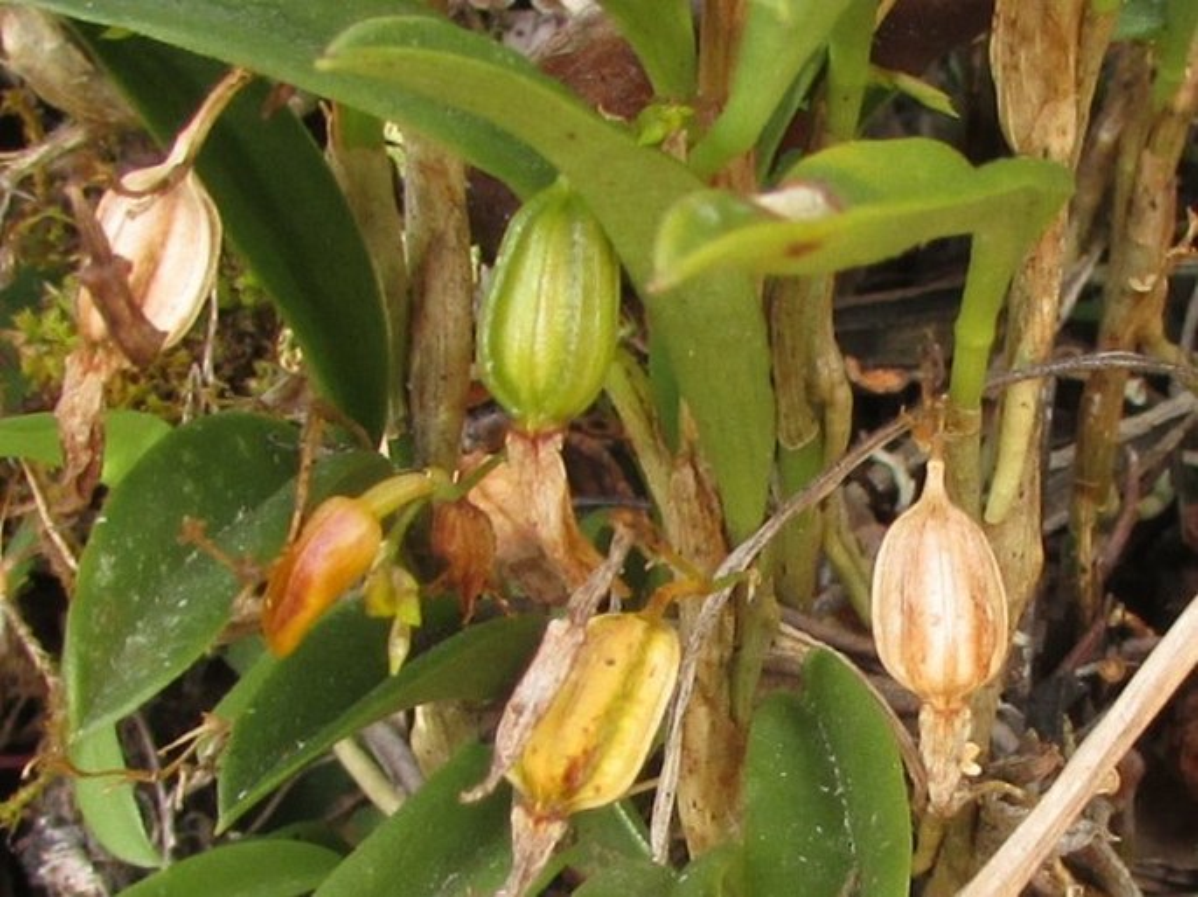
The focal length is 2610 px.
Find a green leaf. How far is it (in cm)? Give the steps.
Location: (621, 215)
Edges: (415, 16), (772, 460)
Apparent span = √((772 - 415)² + (460 - 16)²) = 570 px
Physical span ≈ 4.3 cm
Depth = focal length · physical span / apparent span = 2610 · 4.3 / 570 = 19.7 cm
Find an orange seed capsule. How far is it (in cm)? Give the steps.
Location: (319, 569)
Edges: (266, 644), (364, 504)
Apparent span = √((364 - 266)² + (644 - 504)²) = 171 px
Physical span ≈ 1.5 cm
Depth = focal length · physical span / apparent span = 2610 · 1.5 / 171 = 22.9 cm
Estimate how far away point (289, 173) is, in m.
0.250
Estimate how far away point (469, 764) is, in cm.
26.1
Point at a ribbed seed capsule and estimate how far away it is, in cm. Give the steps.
Location: (940, 625)
Edges: (933, 460), (950, 810)
Apparent span = √((950 - 933)² + (810 - 460)²) = 350 px
Physical span ≈ 3.0 cm
Depth = focal length · physical span / apparent span = 2610 · 3.0 / 350 = 22.4 cm
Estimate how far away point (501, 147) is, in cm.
21.8
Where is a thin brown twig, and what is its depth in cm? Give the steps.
Location: (721, 600)
Edges: (654, 859), (906, 415)
Apparent span = √((906 - 654)² + (859 - 415)²) = 511 px
Physical span ≈ 4.6 cm
Depth = focal length · physical span / apparent span = 2610 · 4.6 / 511 = 23.5 cm
